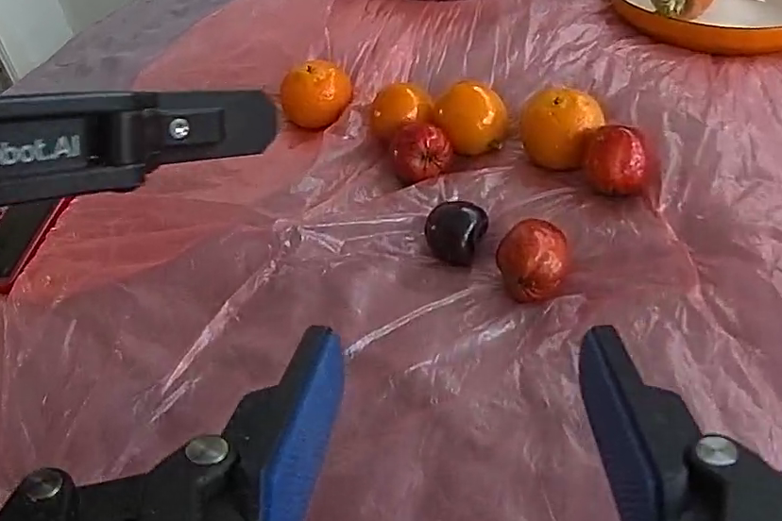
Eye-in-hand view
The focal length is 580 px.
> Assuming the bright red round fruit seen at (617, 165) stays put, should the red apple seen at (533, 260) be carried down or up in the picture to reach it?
Up.
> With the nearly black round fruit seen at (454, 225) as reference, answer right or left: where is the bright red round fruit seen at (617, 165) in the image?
Right.
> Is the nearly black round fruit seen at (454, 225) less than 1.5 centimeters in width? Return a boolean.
False
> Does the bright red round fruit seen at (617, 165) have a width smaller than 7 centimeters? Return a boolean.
True
